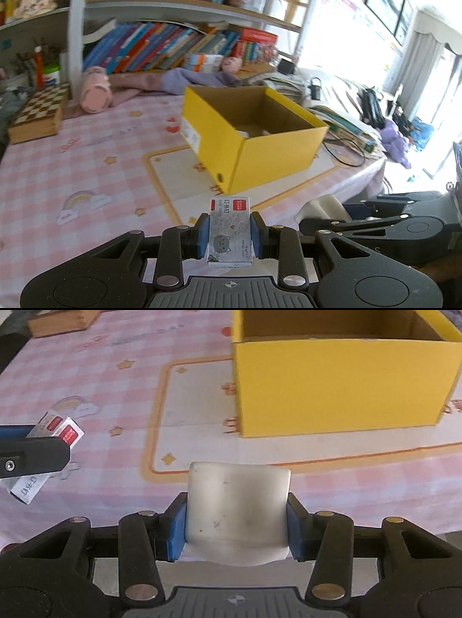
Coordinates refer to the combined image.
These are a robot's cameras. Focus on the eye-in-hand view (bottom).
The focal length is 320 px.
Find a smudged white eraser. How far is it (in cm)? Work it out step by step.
Pixel: (239, 506)
Edges: (235, 566), (241, 464)
Span in pixels = sqrt((241 - 235)^2 + (566 - 464)^2) = 102 px
True span: about 4.4 cm
Depth = focal length * true span / span in pixels = 320 * 4.4 / 102 = 13.8 cm
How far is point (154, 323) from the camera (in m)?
0.56
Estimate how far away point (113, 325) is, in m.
0.57
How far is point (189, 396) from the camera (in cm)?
40.2
